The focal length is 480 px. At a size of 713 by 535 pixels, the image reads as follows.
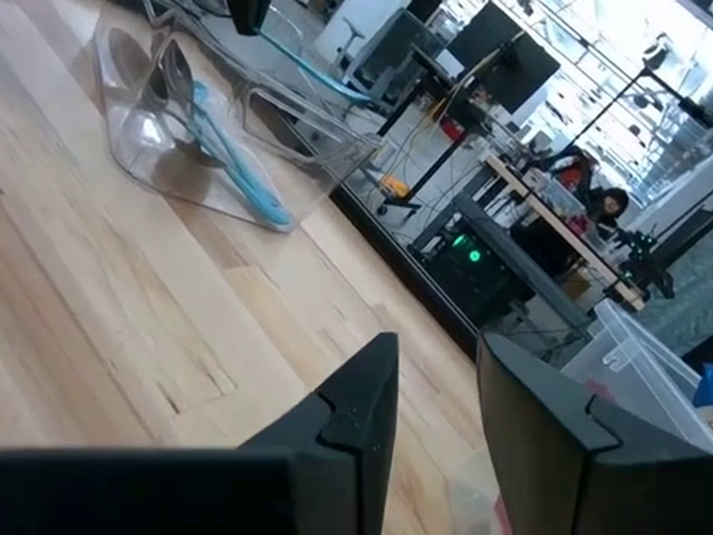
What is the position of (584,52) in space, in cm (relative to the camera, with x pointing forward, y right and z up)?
(364.2, 178.3, 167.9)

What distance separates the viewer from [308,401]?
7.2 cm

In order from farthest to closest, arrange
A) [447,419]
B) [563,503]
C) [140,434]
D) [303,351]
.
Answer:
[447,419] > [303,351] > [140,434] > [563,503]

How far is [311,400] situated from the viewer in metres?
0.073

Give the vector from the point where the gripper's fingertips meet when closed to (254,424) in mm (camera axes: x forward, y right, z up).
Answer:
(134, -69, -58)

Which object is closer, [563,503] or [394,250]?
[563,503]

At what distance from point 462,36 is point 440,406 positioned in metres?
3.425

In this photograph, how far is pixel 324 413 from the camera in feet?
0.222

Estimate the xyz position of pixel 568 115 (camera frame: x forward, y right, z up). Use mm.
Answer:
(3599, 1630, 1171)

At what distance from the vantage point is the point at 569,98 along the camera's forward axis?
3.600m

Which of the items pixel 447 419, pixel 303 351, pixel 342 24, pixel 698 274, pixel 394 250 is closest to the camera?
pixel 303 351

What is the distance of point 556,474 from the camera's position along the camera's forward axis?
6.4cm

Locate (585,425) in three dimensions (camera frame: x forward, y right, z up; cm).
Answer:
(6.2, 3.1, -2.1)

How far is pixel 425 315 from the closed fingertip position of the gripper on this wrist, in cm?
37.7

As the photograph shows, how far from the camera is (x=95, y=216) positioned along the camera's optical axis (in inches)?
10.92

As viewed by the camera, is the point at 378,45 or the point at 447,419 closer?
the point at 447,419

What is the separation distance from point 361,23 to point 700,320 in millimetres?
4084

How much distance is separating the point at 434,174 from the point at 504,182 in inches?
23.48

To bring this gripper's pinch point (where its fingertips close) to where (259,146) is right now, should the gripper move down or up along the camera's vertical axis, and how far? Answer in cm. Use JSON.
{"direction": "up", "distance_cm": 10.2}

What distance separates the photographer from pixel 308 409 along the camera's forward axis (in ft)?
0.228

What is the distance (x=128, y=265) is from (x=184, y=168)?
0.412 feet

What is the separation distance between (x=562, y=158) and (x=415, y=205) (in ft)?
3.592

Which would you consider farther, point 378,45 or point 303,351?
point 378,45

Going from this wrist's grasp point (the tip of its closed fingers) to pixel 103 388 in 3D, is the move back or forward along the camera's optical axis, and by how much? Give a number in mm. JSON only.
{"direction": "forward", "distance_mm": 98}

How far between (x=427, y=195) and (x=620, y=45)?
1.929 m

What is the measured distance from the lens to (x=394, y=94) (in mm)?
3656

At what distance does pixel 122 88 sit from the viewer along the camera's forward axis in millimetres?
395
